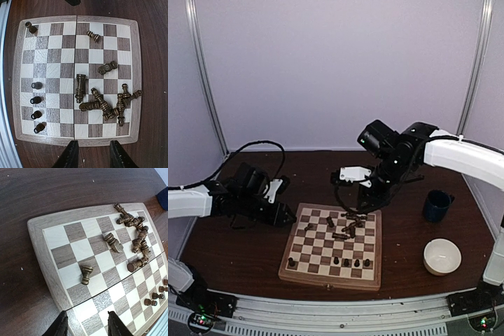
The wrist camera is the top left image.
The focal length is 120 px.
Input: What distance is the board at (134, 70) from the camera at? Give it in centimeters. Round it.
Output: 23 cm
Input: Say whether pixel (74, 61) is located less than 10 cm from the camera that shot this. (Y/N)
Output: N
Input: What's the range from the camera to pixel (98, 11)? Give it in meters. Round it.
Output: 0.26 m
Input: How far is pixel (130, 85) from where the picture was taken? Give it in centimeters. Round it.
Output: 23 cm
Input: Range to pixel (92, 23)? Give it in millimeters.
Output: 236 mm
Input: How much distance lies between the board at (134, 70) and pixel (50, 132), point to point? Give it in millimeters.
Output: 224 mm
